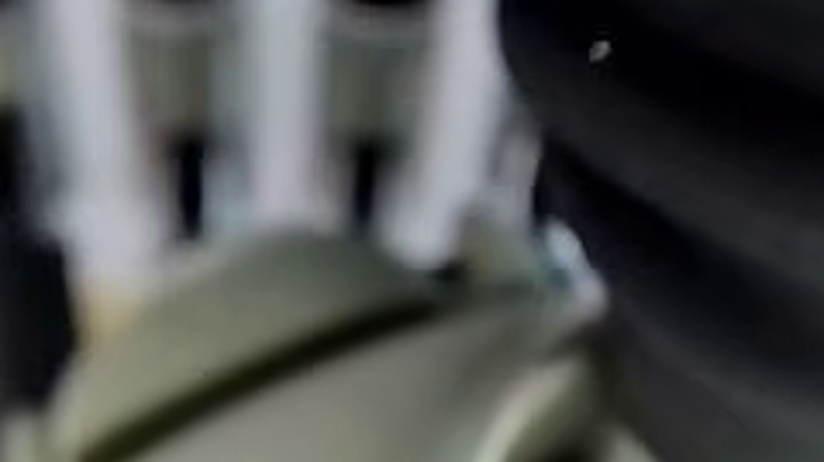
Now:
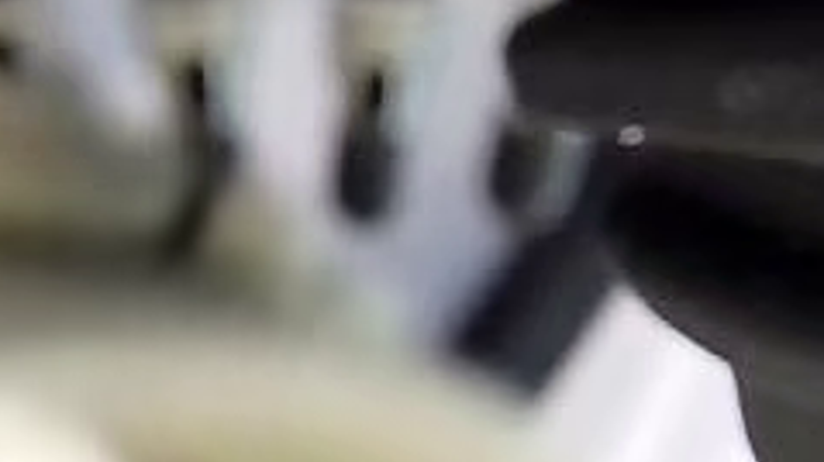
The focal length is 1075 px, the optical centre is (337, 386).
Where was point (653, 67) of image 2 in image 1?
on the gripper
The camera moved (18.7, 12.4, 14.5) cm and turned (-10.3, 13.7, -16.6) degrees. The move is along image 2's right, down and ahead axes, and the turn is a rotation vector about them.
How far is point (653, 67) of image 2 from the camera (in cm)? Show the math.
Match in image 1: it moves with the camera, so can't triangulate
Estimated depth ≈ 6.9 cm
